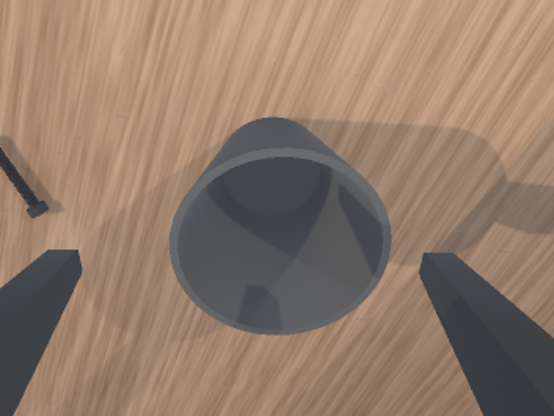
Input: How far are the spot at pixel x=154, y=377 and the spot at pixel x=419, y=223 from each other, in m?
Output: My estimate is 0.198 m.
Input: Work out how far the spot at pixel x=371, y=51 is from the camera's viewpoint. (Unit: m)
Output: Around 0.196 m.
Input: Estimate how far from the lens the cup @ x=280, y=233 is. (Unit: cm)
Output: The camera is 21.6 cm from the cup @ x=280, y=233.
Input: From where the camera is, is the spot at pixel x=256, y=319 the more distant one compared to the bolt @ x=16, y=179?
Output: no
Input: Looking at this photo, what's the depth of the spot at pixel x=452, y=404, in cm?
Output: The camera is 31.1 cm from the spot at pixel x=452, y=404.
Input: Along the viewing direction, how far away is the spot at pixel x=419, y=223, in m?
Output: I'd say 0.239 m.
